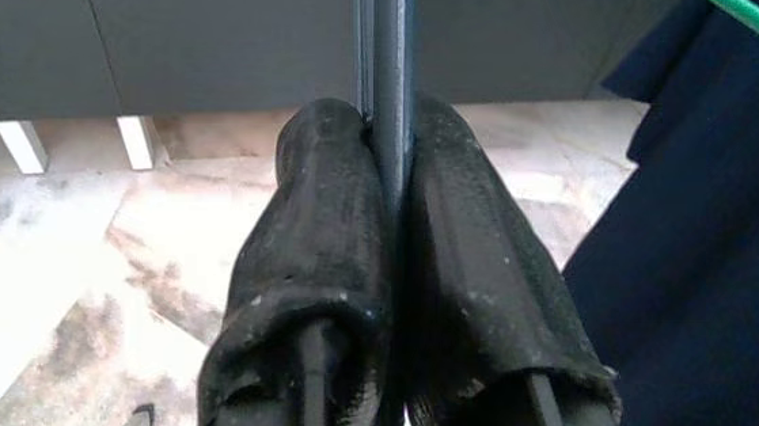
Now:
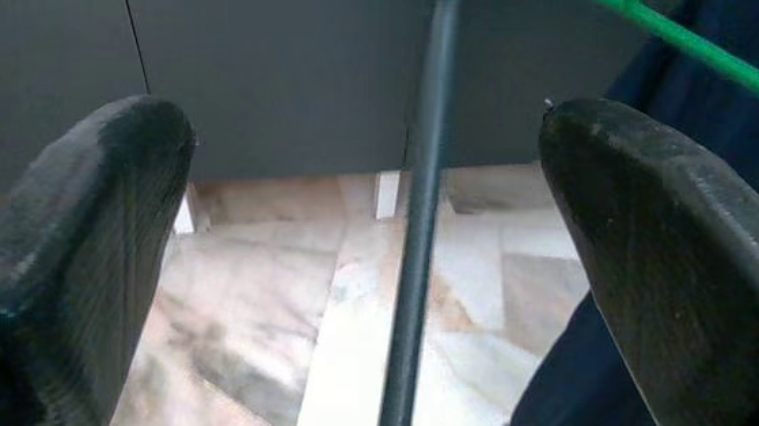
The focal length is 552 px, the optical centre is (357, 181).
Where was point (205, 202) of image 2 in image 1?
[164, 136]
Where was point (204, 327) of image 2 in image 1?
[163, 265]
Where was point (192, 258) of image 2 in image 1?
[150, 194]
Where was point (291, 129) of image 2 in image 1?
[252, 60]
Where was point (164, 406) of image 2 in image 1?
[123, 344]
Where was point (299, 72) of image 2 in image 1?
out of view
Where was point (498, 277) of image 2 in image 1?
hidden
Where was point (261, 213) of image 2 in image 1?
[223, 147]
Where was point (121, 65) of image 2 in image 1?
out of view
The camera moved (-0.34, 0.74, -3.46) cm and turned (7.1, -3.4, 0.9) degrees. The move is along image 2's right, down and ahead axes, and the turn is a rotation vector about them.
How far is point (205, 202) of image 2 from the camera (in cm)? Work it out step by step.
In image 1: (164, 136)
Lens distortion: small
Corrected for the turn = (164, 136) rotated by (-7.1, 3.4, -0.9) degrees = (200, 207)
Disparity in x = 200 - 205 = -5 px, too small to triangulate
Depth by eye ≈ 119.2 cm
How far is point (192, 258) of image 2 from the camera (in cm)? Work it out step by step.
In image 1: (150, 194)
Lens distortion: small
Corrected for the turn = (150, 194) rotated by (-7.1, 3.4, -0.9) degrees = (185, 265)
Disparity in x = 185 - 192 = -7 px, too small to triangulate
Depth by eye ≈ 108.9 cm
